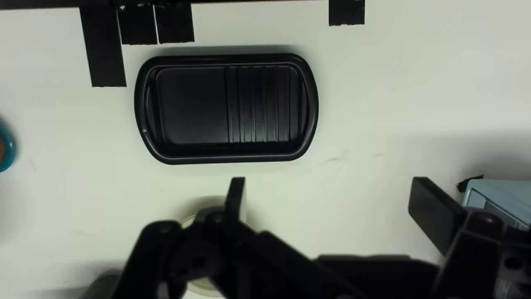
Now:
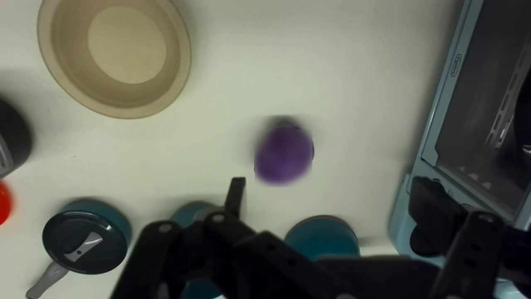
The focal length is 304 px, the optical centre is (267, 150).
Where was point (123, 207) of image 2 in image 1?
out of view
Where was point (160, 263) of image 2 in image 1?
on the gripper
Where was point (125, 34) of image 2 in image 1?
hidden
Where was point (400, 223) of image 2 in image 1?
out of view
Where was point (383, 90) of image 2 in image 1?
hidden
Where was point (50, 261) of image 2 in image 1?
out of view
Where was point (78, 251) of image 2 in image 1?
out of view
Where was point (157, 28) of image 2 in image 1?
hidden
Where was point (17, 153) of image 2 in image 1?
out of view
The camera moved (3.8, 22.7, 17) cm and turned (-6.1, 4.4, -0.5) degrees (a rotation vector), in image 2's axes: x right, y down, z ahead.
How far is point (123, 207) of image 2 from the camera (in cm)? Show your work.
Match in image 1: out of view, so can't triangulate
Estimated depth ≈ 44.7 cm
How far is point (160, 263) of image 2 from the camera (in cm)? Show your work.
Match in image 1: it moves with the camera, so can't triangulate
Estimated depth ≈ 9.1 cm
